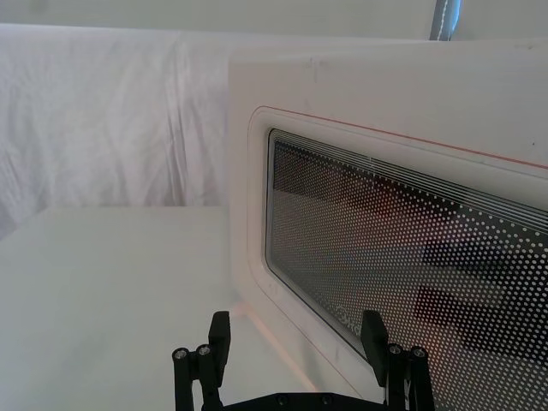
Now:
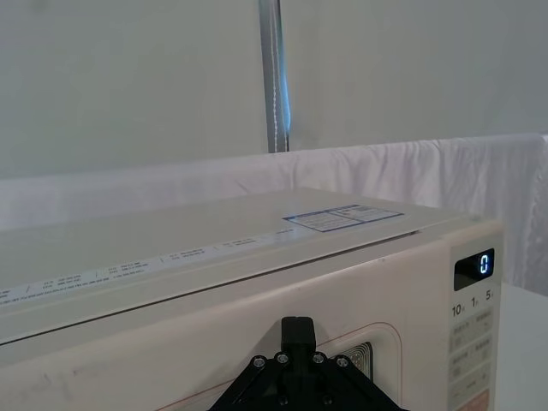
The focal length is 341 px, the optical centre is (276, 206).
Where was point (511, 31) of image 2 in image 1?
out of view
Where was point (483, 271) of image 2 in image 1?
out of view
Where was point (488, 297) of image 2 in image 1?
out of view
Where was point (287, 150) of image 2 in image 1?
hidden
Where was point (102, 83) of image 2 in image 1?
out of view
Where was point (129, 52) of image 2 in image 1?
out of view
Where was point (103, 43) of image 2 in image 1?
out of view
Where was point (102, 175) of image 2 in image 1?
[310, 38]
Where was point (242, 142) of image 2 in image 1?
[406, 38]
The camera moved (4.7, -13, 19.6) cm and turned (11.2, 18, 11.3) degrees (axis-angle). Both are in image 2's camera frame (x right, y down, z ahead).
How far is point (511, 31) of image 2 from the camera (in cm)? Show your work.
Same point in image 1: out of view, so can't triangulate
Depth by eye ~ 111.3 cm
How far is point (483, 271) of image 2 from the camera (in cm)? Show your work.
Same point in image 1: out of view, so can't triangulate
Depth by eye ~ 27.3 cm
